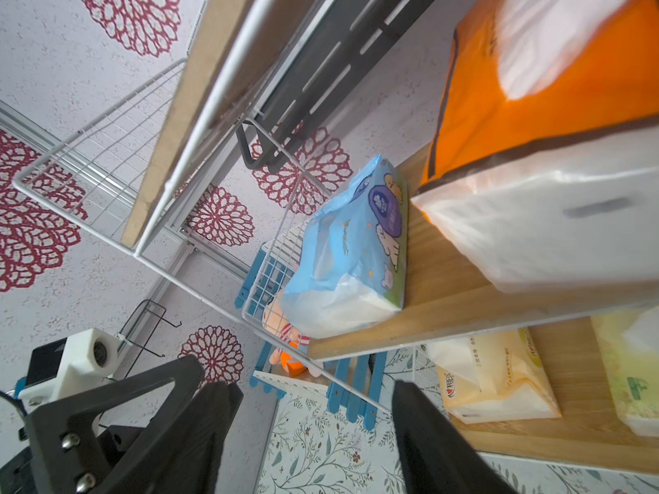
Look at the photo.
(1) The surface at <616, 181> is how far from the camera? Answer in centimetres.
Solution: Approx. 8.0 cm.
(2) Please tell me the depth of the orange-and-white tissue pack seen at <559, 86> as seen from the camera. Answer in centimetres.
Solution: Approx. 9.2 cm.
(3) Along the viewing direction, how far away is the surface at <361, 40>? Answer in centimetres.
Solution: Approx. 29.4 cm.
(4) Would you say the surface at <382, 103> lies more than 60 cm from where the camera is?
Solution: No.
